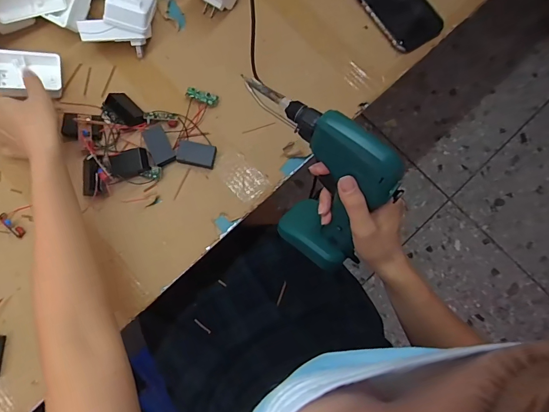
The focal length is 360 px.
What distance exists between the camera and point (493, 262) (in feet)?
4.19

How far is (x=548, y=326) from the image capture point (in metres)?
1.29

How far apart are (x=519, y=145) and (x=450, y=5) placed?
993 millimetres

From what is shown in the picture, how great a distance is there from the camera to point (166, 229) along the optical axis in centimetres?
46.4

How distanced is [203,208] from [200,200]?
0.035 ft

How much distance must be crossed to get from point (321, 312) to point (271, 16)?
0.45m

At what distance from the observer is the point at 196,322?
1.869ft

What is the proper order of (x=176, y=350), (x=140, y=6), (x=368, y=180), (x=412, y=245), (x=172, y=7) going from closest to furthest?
(x=368, y=180) → (x=140, y=6) → (x=172, y=7) → (x=176, y=350) → (x=412, y=245)

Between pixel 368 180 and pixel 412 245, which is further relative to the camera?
pixel 412 245

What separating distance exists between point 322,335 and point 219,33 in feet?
1.59

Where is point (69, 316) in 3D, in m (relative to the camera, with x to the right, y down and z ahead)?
(-0.189, 0.102, 0.318)

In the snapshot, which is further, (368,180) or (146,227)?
(146,227)

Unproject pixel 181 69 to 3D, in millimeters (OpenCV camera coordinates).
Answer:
(-131, -191, 498)

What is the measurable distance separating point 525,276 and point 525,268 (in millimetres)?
26

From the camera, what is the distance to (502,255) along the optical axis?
50.81 inches

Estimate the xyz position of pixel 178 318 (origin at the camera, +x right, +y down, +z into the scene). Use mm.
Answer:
(-154, 181, 567)

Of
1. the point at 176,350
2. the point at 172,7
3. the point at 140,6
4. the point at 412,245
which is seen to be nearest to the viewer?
the point at 140,6

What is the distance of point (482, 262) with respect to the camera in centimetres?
126.9

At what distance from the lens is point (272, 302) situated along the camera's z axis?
584 millimetres

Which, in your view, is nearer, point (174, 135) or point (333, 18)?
point (174, 135)

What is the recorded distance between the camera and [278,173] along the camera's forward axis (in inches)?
19.31

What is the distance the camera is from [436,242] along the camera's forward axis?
1264 millimetres

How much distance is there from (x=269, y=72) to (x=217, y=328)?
1.295 feet
